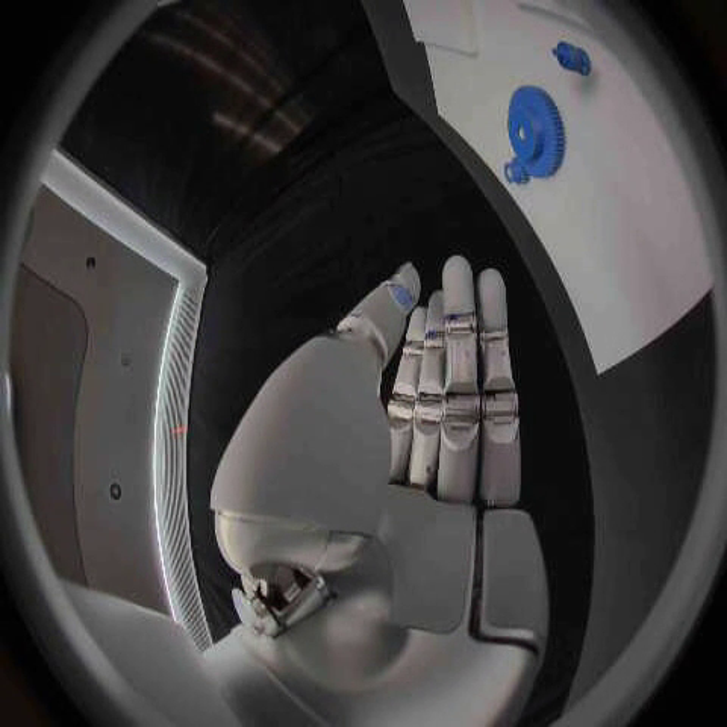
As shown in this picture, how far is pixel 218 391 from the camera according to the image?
1.040 m

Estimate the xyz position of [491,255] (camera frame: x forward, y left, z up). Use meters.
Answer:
(0.554, -0.401, 0.278)

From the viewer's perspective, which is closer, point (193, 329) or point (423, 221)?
point (423, 221)

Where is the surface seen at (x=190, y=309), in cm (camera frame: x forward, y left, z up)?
(126.9, 141.1, 34.4)

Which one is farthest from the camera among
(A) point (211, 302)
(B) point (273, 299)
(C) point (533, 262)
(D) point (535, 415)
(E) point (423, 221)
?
(A) point (211, 302)

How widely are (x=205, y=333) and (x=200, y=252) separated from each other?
0.628 m

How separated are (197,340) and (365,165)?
1.527 metres

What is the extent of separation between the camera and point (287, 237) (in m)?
0.996

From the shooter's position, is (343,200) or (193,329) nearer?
(343,200)

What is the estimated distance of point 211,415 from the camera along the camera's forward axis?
1.047m

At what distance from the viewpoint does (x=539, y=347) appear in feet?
1.392

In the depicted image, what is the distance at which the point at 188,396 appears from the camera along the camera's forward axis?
1195 millimetres

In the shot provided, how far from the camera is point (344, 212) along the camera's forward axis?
85.5 centimetres

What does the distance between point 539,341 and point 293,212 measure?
1.241 meters

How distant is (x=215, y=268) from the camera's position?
4.422 feet

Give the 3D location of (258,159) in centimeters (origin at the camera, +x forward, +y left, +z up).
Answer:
(91.7, 65.9, 99.5)

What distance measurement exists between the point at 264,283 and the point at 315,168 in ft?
2.147

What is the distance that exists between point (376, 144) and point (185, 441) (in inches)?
77.70

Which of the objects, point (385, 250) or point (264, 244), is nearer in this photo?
point (385, 250)

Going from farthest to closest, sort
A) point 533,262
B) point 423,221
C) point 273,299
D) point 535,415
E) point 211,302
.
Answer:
point 211,302
point 273,299
point 423,221
point 535,415
point 533,262

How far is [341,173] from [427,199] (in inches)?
20.72

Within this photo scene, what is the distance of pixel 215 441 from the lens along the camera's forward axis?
994mm

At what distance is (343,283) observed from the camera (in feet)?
2.588
